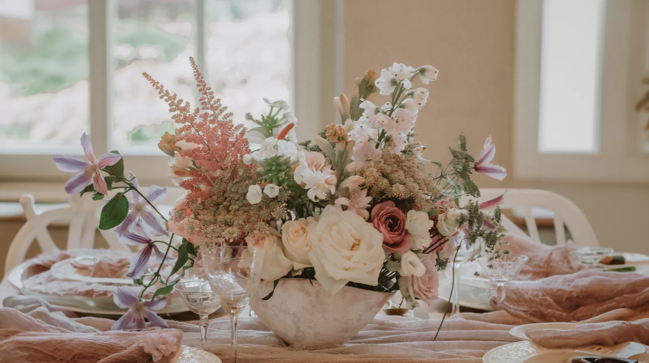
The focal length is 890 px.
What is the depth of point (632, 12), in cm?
306.1
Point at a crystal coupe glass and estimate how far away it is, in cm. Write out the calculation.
Location: (199, 302)
Opposite edges: (191, 281), (204, 343)
Size in pixels = √((204 - 191)² + (343 - 281)²) = 63 px
Actual size ≈ 9.3 cm
Depth = focal length · actual size / size in pixels = 890 · 9.3 / 63 = 131.4 cm
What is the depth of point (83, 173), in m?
1.288
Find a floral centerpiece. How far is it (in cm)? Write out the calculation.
Location: (301, 196)
Opposite edges: (70, 192), (506, 173)
Size in pixels = √((506 - 70)² + (192 - 173)²) = 436 px
Actual size ≈ 62.4 cm
Depth = focal length · actual size / size in pixels = 890 · 62.4 / 436 = 127.4 cm
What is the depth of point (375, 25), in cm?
293.9
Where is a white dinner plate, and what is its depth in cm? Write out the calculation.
Location: (538, 326)
Opposite edges: (509, 333), (578, 323)
Size in pixels = √((578 - 509)² + (333 - 323)²) = 70 px
Actual size ≈ 10.3 cm
Depth = focal length · actual size / size in pixels = 890 · 10.3 / 70 = 131.0 cm
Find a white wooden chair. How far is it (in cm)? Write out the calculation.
Location: (77, 226)
Opposite edges: (11, 241), (181, 195)
Size in pixels = √((181 - 11)² + (241 - 195)²) = 176 px
Actual size ≈ 44.4 cm
Depth = focal length · actual size / size in pixels = 890 · 44.4 / 176 = 224.5 cm
